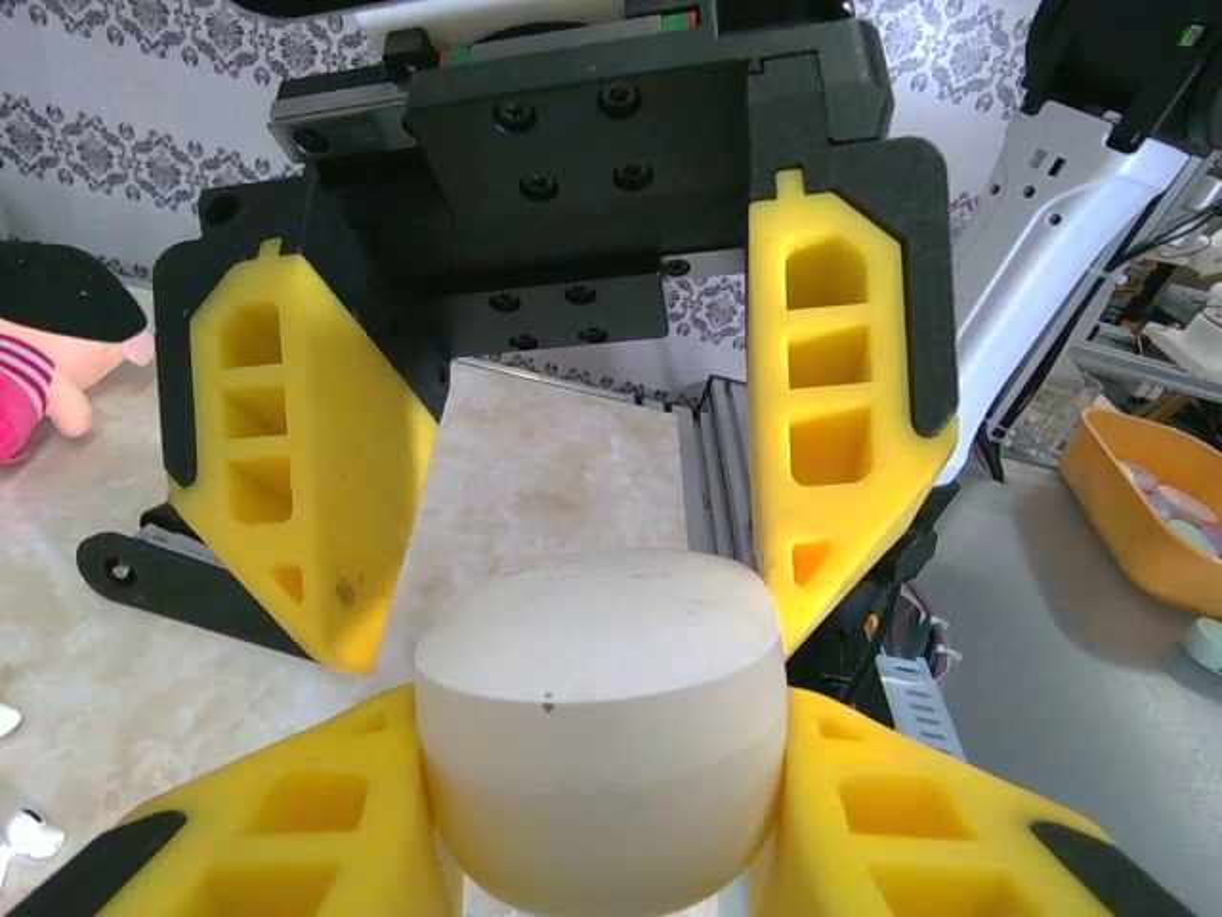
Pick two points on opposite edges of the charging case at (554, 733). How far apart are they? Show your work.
Real size ~ 3.6 cm
Edges: (419, 733), (785, 733)
Size in pixels = 785 - 419 = 366 px
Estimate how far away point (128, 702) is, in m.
0.365
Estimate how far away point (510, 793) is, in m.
0.067
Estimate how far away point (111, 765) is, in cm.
34.1
